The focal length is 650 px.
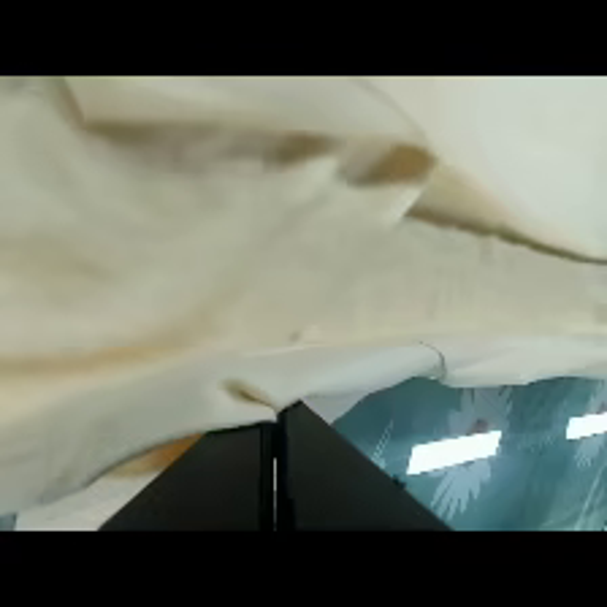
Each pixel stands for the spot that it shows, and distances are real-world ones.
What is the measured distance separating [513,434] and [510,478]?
46 millimetres

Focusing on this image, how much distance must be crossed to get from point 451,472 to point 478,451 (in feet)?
0.126

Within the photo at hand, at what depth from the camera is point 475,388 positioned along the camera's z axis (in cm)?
47.9

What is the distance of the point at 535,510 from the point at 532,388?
0.157m

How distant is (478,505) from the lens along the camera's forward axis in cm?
53.9

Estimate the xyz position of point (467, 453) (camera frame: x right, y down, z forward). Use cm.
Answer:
(14.2, 10.8, 50.0)

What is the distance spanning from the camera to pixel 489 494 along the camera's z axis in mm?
549

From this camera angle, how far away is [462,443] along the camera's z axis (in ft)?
1.602

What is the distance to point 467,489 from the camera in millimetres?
516

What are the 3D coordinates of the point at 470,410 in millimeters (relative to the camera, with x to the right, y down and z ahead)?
(139, 72, 482)

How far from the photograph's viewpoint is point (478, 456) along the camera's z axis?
515 millimetres

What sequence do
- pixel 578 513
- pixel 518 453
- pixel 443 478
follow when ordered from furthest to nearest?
pixel 578 513 → pixel 518 453 → pixel 443 478

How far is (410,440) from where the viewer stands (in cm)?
43.2

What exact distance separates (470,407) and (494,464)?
0.299ft

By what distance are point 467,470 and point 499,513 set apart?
102mm

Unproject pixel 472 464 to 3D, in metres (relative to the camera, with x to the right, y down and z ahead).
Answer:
(0.149, 0.119, 0.511)

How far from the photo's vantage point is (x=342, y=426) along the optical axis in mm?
372

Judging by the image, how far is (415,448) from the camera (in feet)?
1.443

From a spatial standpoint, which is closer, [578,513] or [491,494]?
[491,494]

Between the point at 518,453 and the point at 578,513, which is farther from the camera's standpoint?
the point at 578,513

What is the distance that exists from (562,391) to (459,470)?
0.177 metres

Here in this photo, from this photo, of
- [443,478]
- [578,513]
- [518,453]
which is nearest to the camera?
[443,478]
